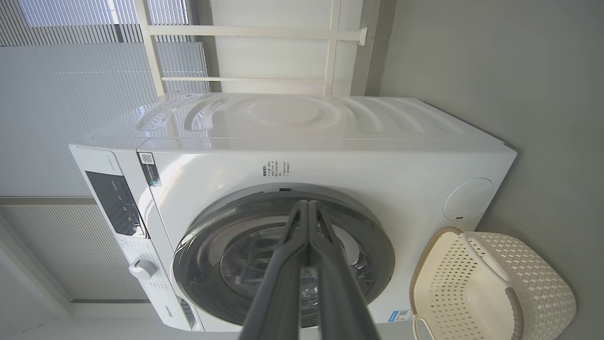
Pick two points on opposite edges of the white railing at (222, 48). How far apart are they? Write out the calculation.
Actual span ≈ 77.4 cm
Endpoints: (145, 48), (335, 48)
Apparent span = 335 - 145 = 190 px
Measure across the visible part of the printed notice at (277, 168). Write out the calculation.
Actual span ≈ 4.6 cm
Endpoints: (262, 168), (289, 168)
Apparent span = 289 - 262 = 27 px
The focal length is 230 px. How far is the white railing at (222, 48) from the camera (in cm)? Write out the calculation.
Distance = focal length × actual span / apparent span = 230 × 77.4 / 190 = 93.7 cm
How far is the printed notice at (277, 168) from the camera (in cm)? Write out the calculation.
Distance = focal length × actual span / apparent span = 230 × 4.6 / 27 = 39.2 cm
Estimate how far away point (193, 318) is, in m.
0.624
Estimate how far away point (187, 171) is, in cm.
38.5
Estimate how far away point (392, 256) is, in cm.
45.9
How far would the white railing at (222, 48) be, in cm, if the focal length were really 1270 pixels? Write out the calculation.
Distance = focal length × actual span / apparent span = 1270 × 77.4 / 190 = 517.4 cm
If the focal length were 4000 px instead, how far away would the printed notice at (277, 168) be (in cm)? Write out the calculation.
Distance = focal length × actual span / apparent span = 4000 × 4.6 / 27 = 681.5 cm
